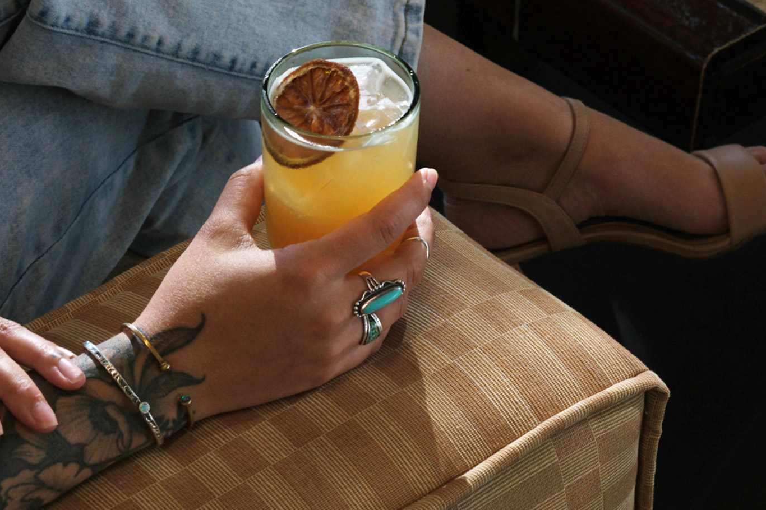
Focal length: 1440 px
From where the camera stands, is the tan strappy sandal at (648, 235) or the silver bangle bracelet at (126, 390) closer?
silver bangle bracelet
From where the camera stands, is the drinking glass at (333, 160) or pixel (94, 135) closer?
drinking glass at (333, 160)
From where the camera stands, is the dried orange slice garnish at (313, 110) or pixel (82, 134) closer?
dried orange slice garnish at (313, 110)
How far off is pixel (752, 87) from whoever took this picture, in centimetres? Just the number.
92.9
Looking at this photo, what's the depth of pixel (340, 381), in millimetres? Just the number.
680
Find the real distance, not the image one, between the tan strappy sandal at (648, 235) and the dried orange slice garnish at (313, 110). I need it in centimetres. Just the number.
44.5
